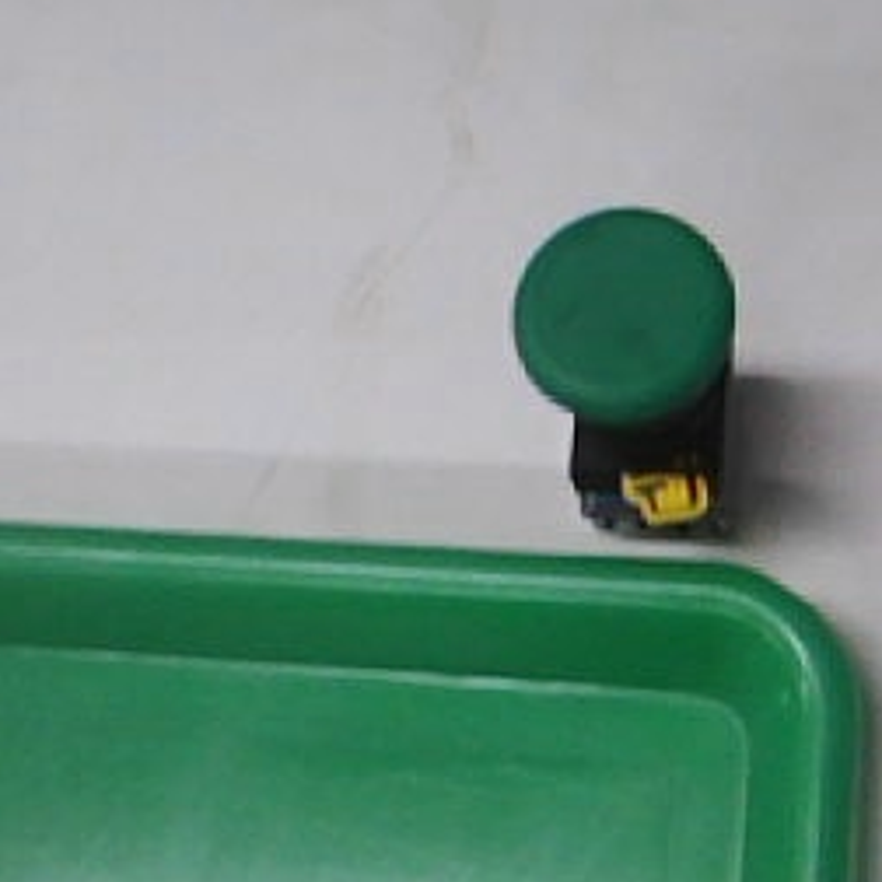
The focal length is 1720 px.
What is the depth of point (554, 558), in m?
0.34
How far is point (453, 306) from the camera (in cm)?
38.6
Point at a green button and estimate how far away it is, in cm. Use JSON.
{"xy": [624, 320], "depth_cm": 29.6}
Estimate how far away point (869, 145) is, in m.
0.39
